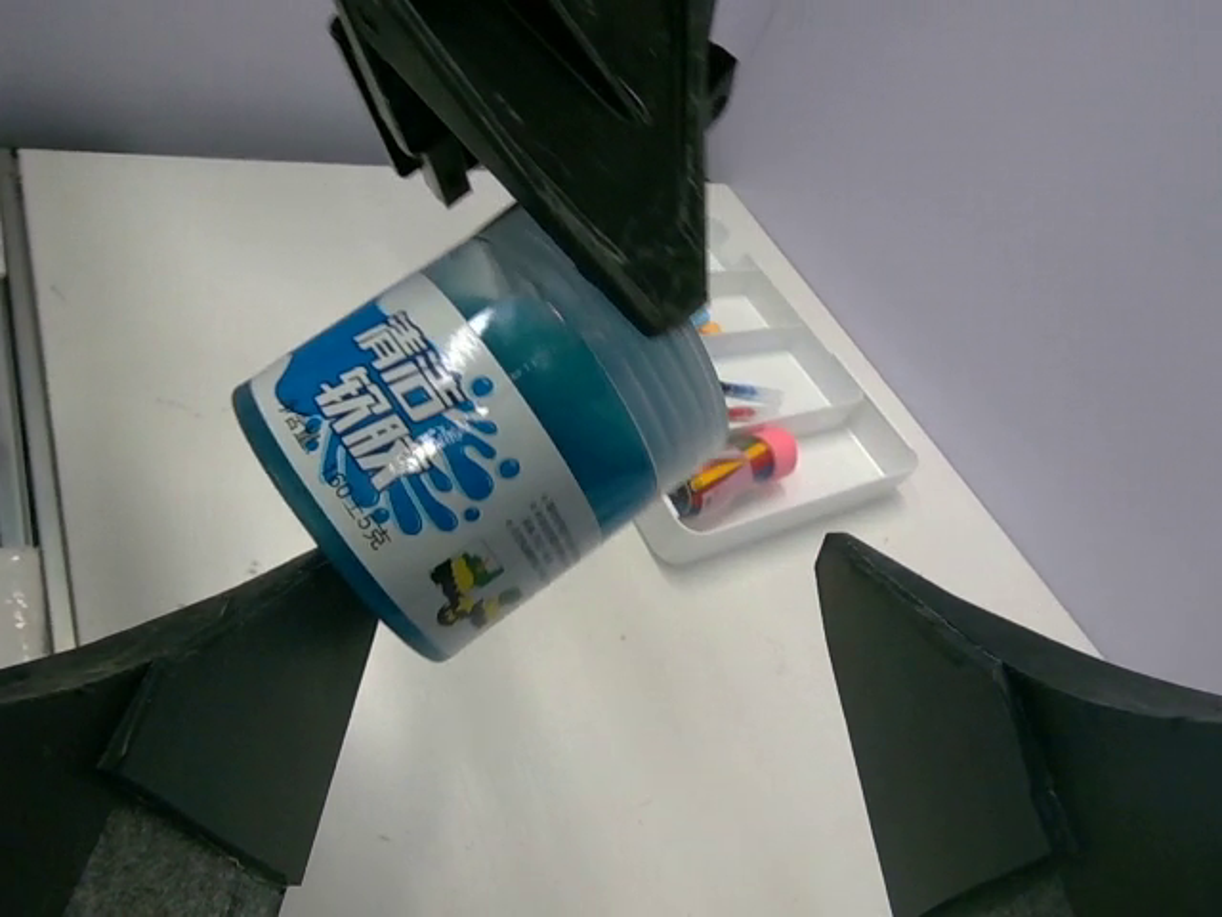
Width-wise, the blue-lidded tub @ [472, 428] comes in at 59 mm.
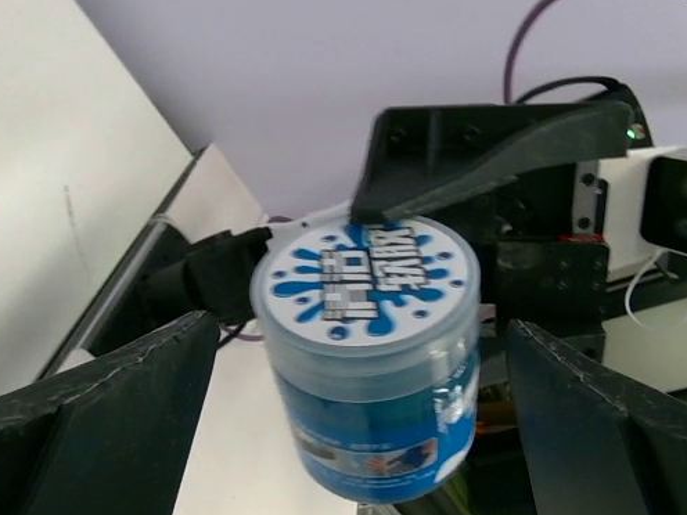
Width-wise, the round blue-lidded tub @ [366, 309] comes in at 56 mm.
